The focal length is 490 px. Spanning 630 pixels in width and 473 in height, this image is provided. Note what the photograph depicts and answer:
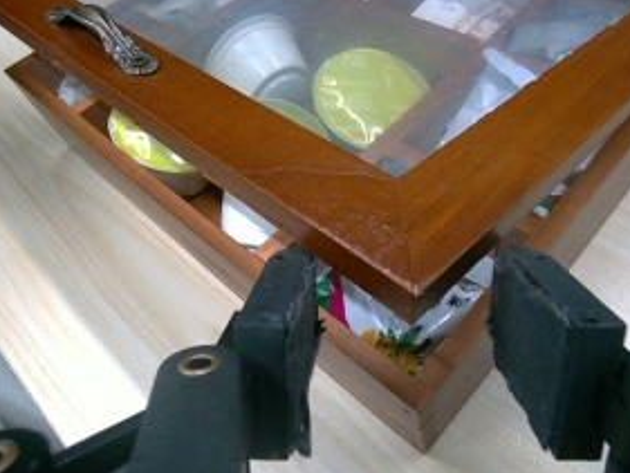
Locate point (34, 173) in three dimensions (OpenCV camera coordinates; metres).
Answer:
(-0.155, -0.035, 0.288)

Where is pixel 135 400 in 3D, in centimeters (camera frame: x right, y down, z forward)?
(-6.8, 6.2, 19.1)

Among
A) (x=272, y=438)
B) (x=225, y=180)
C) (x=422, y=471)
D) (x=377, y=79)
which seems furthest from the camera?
(x=377, y=79)

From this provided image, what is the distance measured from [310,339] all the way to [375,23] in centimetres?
17.5

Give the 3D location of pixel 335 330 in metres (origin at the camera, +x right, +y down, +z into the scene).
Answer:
(0.006, 0.025, 0.131)

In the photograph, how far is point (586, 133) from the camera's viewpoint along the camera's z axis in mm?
116

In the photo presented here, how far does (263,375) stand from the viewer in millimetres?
73

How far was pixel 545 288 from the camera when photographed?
7.5 centimetres

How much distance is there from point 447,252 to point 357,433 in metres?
0.099

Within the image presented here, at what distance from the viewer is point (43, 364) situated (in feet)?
0.691

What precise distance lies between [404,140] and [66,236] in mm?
178

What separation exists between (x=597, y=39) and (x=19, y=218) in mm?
278

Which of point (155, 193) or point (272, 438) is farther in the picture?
point (155, 193)

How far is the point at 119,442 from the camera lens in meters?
0.067

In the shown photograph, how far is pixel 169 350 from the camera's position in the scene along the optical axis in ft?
0.657

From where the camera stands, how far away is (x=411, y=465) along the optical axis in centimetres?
15.4

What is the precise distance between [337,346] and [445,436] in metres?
0.059

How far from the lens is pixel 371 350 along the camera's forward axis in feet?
0.411

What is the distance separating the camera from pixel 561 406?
69 millimetres

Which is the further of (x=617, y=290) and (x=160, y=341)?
(x=160, y=341)

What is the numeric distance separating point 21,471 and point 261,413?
0.030 m

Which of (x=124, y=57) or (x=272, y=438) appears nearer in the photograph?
(x=272, y=438)

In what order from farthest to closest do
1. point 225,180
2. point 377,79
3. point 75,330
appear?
1. point 75,330
2. point 377,79
3. point 225,180
